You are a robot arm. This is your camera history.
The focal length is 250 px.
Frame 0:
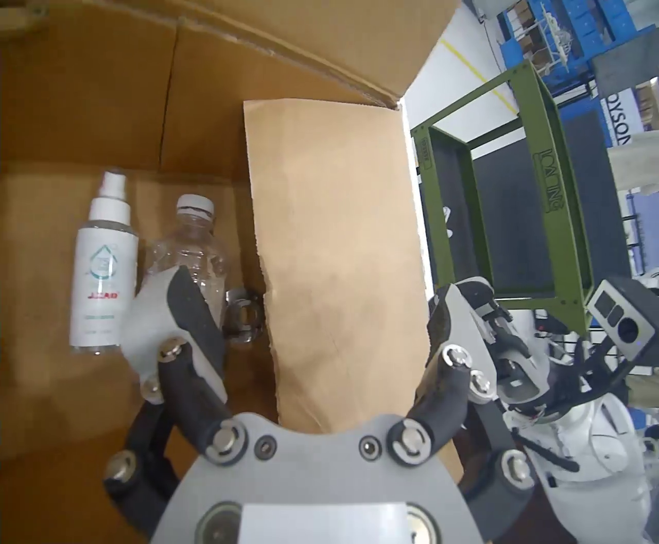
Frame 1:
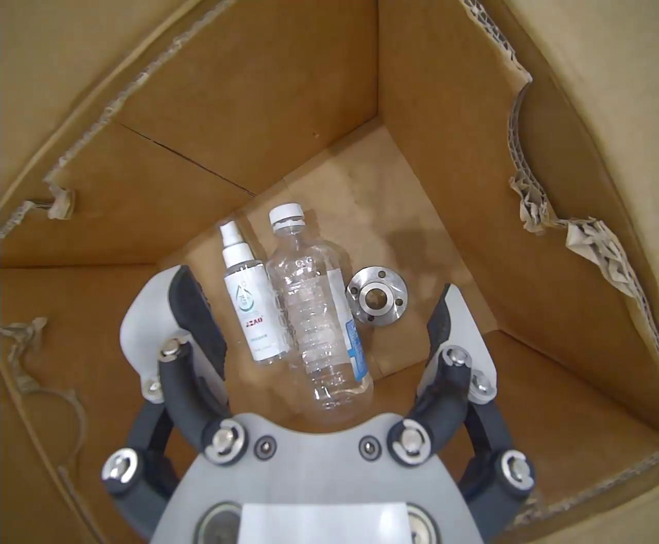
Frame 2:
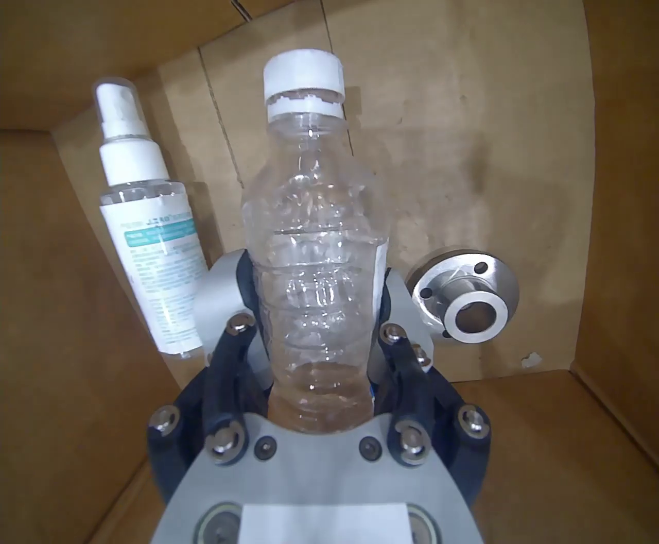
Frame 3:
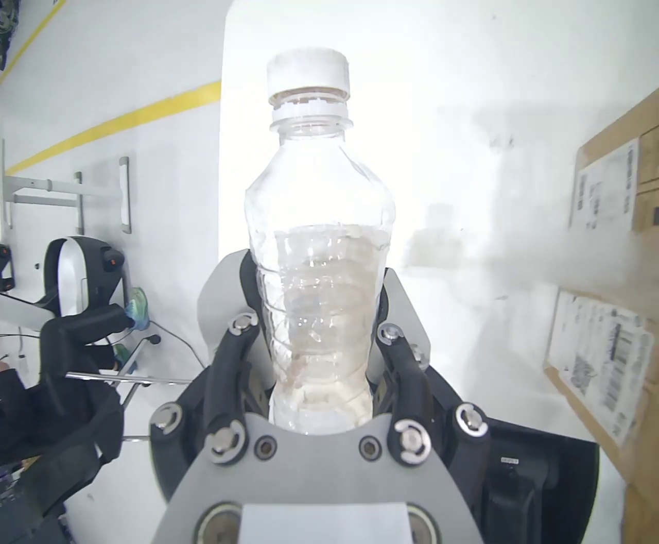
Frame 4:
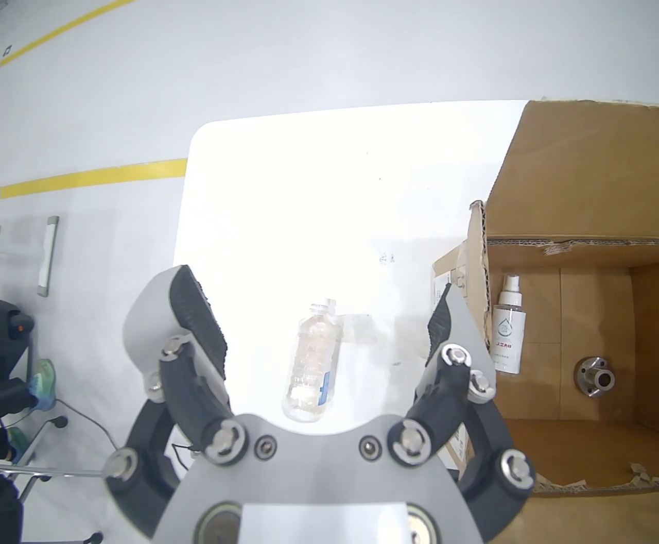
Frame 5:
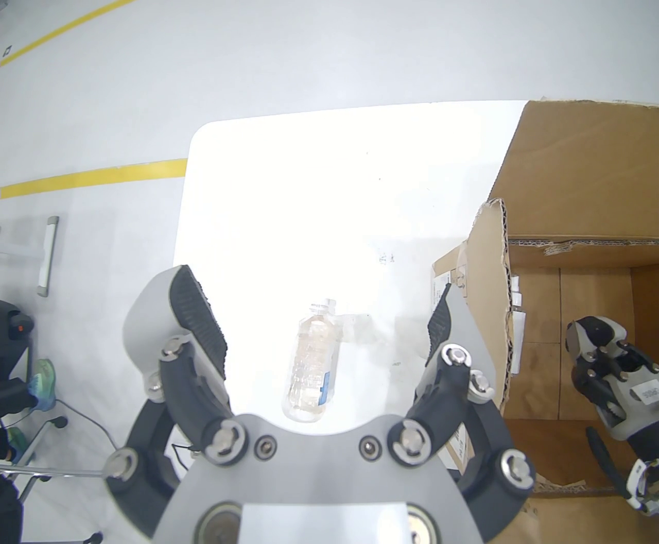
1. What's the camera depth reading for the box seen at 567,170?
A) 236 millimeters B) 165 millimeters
B
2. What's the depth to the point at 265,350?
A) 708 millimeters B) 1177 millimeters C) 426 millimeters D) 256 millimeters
C
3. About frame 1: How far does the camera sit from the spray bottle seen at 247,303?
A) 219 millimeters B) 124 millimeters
A
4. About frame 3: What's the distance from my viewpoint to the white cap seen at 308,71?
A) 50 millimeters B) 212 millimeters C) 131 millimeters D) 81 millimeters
D
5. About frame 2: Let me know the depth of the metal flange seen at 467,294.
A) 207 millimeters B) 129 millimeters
B
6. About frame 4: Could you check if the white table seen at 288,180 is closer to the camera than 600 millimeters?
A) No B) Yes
B
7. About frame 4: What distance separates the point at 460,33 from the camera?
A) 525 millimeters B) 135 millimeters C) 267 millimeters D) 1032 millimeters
D
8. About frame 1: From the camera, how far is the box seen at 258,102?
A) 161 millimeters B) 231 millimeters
A
